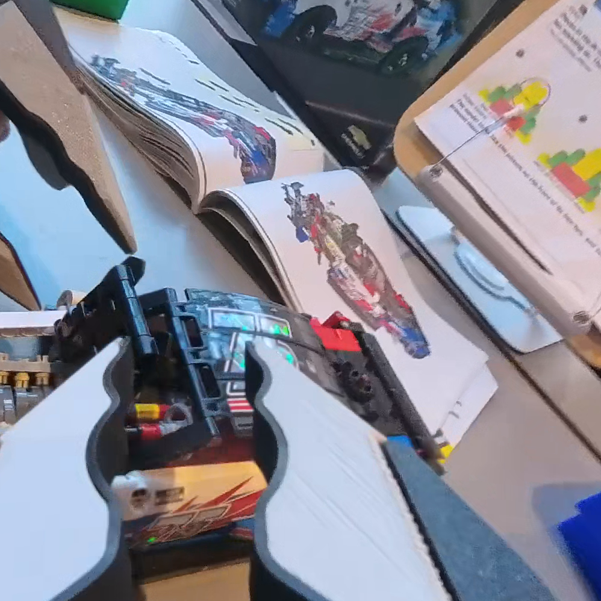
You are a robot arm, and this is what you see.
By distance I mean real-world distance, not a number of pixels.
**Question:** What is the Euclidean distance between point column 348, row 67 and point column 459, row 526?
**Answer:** 693 mm.

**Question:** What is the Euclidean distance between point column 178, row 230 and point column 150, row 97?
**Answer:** 135 mm.

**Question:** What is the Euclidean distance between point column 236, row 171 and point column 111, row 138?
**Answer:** 103 mm.

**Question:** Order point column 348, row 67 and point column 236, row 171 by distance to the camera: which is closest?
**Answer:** Point column 236, row 171.

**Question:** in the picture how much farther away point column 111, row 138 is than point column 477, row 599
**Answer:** 326 mm.

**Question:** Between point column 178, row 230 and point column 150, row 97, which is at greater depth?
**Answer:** Point column 150, row 97.

